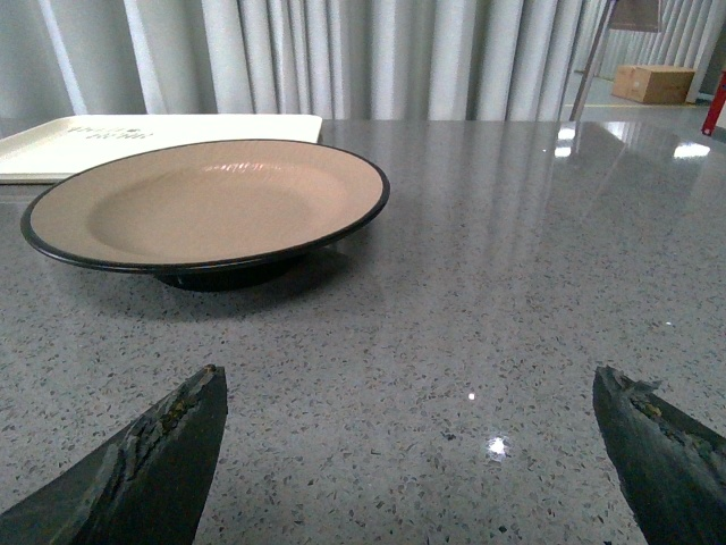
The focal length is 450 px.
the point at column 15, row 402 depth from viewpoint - 0.20 meters.
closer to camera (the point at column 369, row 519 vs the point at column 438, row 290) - The point at column 369, row 519.
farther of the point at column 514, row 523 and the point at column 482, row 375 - The point at column 482, row 375.
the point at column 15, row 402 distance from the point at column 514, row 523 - 0.22 meters.
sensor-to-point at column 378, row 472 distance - 0.17 meters.
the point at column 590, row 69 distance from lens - 0.73 meters.
